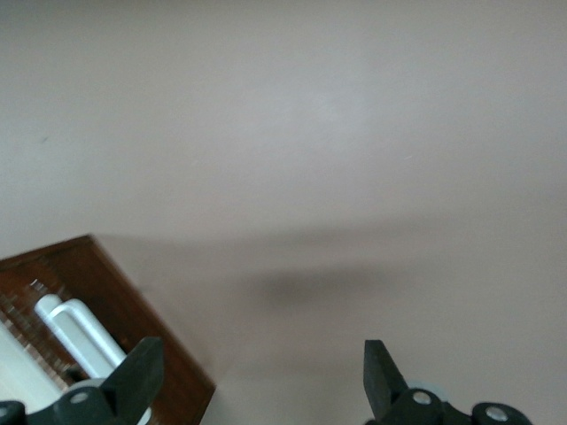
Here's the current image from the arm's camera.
closer one? the spot at pixel [155, 298] / the spot at pixel [524, 178] the spot at pixel [524, 178]
closer one? the spot at pixel [492, 135] / the spot at pixel [94, 238] the spot at pixel [492, 135]
So how far away from us is the spot at pixel [127, 80] in this picture? (Unit: centimetres) Roughly is fine. Say it as you would aloud. fifty-three centimetres
depth from camera for the spot at pixel [199, 383]
(Unit: centimetres) Roughly is fine. Say it as you would aloud. sixty centimetres
The spot at pixel [524, 178] and the spot at pixel [199, 383]: distance? (Unit: centimetres) Roughly is fine. Say it as you would aloud. sixty-two centimetres
Please give distance of the spot at pixel [404, 304] from the spot at pixel [492, 135]. (Unit: centimetres) Roughly is fine. Say it as you would aloud. twenty-nine centimetres
Looking at this photo, what's the depth of the spot at pixel [404, 304]? (Unit: centimetres) Roughly is fine. Say it as you would aloud. fifty-seven centimetres
